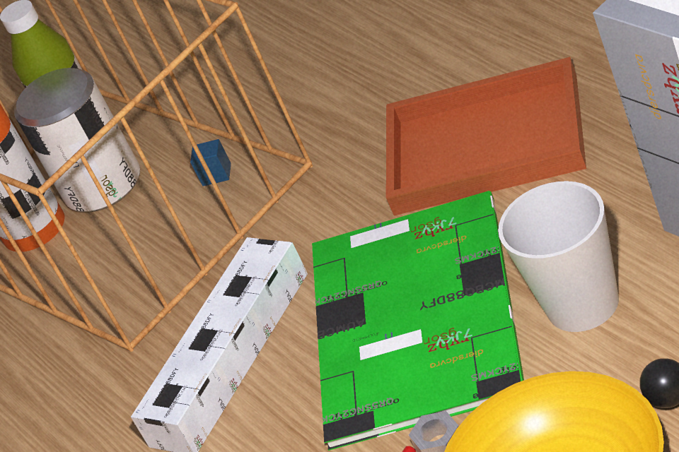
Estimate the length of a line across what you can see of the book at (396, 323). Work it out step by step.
True size ≈ 15.1 cm
Edge pixels: (318, 345), (509, 292)
Size in the image = √((509 − 318)² + (345 − 292)²) = 198 px
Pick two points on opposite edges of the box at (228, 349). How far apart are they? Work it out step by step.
True size ≈ 5.6 cm
Edge pixels: (190, 325), (251, 364)
Size in the image = √((251 − 190)² + (364 − 325)²) = 72 px
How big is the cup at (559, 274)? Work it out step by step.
True size ≈ 10.9 cm
Edge pixels: (545, 184), (569, 331)
Size in the image = √((569 − 545)² + (331 − 184)²) = 149 px
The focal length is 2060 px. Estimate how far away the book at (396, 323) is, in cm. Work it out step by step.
Depth = focal length × true size / size in the image = 2060 × 15.1 / 198 = 157.1 cm
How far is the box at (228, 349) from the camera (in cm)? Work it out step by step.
Depth = focal length × true size / size in the image = 2060 × 5.6 / 72 = 160.2 cm
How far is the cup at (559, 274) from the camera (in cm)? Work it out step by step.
Depth = focal length × true size / size in the image = 2060 × 10.9 / 149 = 150.7 cm
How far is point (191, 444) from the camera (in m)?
1.534
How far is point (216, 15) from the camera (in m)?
1.965
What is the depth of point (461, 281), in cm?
156.7
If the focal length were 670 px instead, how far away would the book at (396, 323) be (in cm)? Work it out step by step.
Depth = focal length × true size / size in the image = 670 × 15.1 / 198 = 51.1 cm
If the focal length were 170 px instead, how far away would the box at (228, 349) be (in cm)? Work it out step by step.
Depth = focal length × true size / size in the image = 170 × 5.6 / 72 = 13.2 cm
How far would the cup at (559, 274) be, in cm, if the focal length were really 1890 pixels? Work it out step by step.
Depth = focal length × true size / size in the image = 1890 × 10.9 / 149 = 138.3 cm
